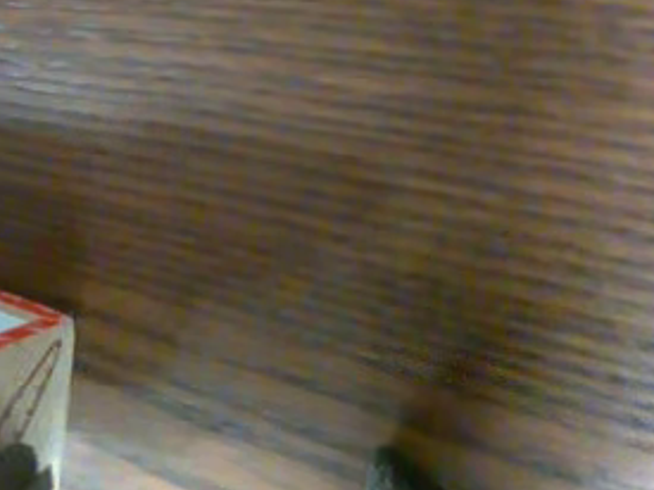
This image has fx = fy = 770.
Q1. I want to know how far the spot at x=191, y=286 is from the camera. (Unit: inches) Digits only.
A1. 4.0

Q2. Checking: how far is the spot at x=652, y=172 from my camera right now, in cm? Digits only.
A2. 8.2

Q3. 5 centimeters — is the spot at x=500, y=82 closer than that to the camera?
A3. No

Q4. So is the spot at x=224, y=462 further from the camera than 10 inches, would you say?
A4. No

